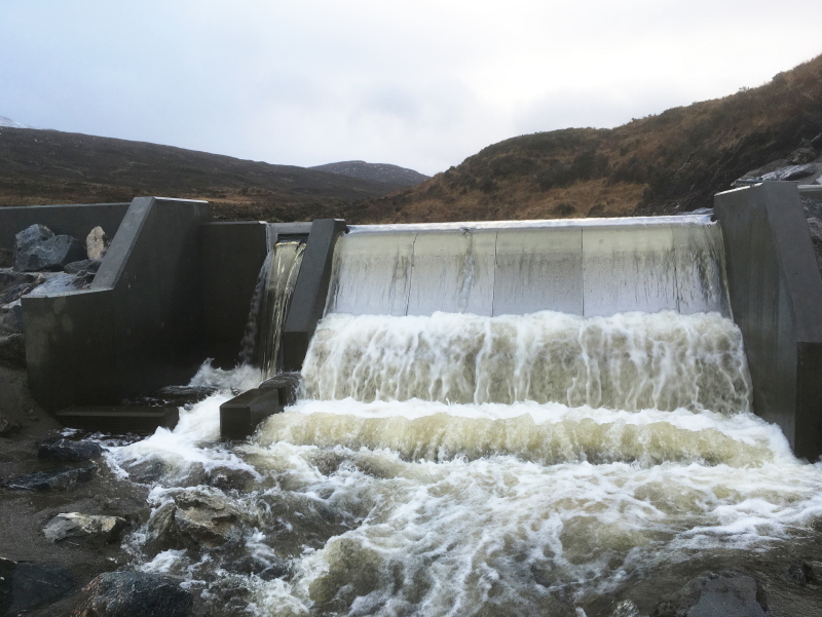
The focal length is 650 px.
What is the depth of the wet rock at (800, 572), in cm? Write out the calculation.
Opposite edges: (787, 573), (815, 573)
True size: about 17.4 cm
Apparent size = 815 - 787 = 28 px
Distance from the camera = focal length * true size / apparent size = 650 * 17.4 / 28 = 403.9 cm
